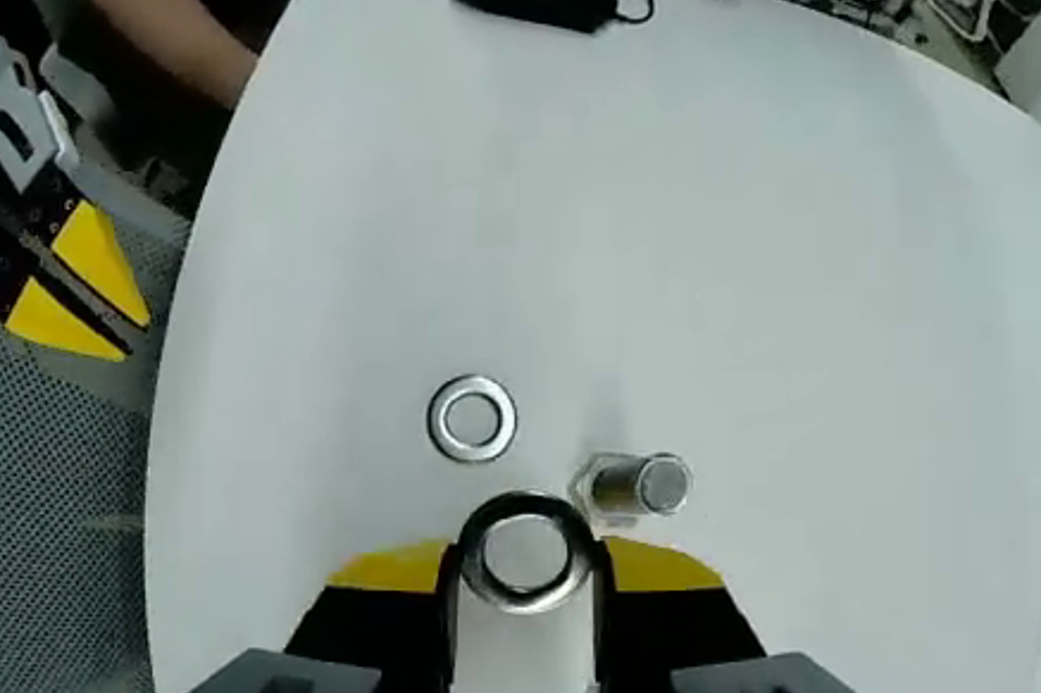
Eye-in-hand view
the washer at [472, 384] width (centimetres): 3.6
